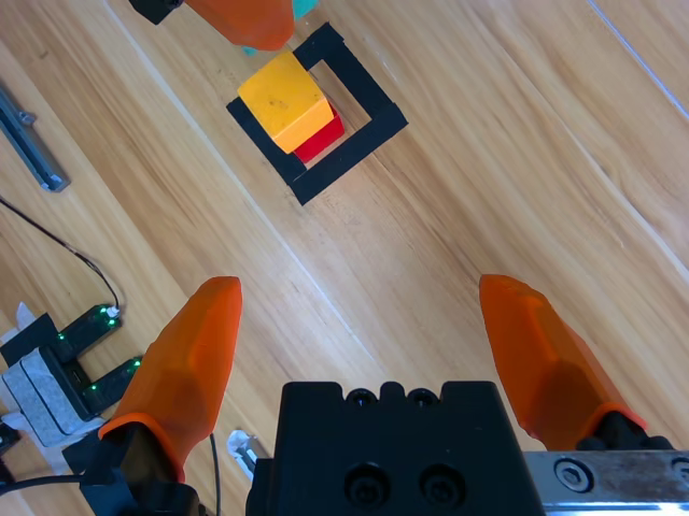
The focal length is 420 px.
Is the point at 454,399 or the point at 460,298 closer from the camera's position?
the point at 454,399

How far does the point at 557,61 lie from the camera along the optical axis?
305mm

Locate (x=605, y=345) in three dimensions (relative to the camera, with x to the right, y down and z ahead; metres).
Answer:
(0.190, 0.057, 0.304)

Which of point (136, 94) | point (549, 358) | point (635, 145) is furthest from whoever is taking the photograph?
point (136, 94)

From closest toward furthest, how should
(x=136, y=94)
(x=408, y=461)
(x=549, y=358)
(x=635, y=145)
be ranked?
1. (x=408, y=461)
2. (x=549, y=358)
3. (x=635, y=145)
4. (x=136, y=94)

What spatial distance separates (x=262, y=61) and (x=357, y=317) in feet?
0.70

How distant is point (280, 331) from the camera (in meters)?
0.33

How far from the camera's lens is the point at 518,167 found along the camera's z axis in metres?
0.31

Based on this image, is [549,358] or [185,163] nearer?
[549,358]

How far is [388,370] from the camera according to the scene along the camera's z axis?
1.056 feet

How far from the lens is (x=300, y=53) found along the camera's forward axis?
32.6 cm

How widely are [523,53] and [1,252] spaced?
453mm

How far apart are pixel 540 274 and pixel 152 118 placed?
1.076 ft

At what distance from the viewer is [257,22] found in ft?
0.50

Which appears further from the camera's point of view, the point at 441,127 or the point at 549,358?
the point at 441,127

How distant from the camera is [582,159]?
30.4 centimetres

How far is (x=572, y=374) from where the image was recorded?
10.0 cm

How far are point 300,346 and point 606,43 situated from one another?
31.7cm

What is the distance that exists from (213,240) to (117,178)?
3.84 inches

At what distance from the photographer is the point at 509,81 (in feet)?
1.01

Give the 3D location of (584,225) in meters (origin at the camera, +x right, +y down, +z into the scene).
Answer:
(0.174, -0.030, 0.304)

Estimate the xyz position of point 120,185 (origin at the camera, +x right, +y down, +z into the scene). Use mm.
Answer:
(-185, -67, 345)

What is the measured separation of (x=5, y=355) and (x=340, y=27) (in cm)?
38.9
